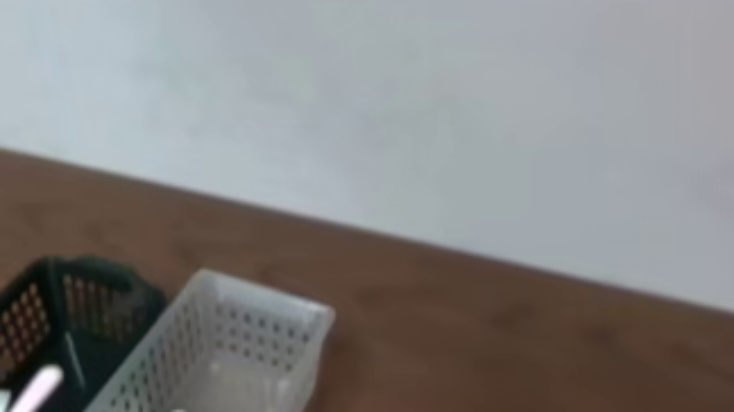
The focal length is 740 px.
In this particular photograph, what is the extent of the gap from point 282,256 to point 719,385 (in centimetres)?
43.6

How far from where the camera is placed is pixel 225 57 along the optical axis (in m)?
0.74

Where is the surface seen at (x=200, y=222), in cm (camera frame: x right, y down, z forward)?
(-18.9, 2.0, 82.1)

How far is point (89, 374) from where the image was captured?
2.010ft

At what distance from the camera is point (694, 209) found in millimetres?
698

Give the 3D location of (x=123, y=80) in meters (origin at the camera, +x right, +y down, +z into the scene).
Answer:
(-0.263, -0.135, 0.785)

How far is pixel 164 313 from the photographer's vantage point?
1.915 ft

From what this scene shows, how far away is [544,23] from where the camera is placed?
2.094ft

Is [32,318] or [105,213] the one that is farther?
[105,213]

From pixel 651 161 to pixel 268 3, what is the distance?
376 millimetres

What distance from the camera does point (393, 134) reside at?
736 millimetres

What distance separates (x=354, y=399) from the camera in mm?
632

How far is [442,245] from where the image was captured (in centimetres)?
79.9

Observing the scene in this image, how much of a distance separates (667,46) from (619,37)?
0.04 m

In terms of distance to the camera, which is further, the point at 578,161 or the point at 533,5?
the point at 578,161

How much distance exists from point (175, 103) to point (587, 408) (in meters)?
0.51

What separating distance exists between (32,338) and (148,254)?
0.18 metres

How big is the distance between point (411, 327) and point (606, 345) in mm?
186

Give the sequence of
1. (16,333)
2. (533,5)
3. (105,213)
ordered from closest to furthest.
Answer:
(16,333)
(533,5)
(105,213)

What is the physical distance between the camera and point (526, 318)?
73.4cm

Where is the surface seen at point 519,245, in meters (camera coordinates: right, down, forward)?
(0.155, 0.042, 0.771)

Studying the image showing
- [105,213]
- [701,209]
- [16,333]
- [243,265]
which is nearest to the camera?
[16,333]

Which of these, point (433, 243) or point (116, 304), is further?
point (433, 243)
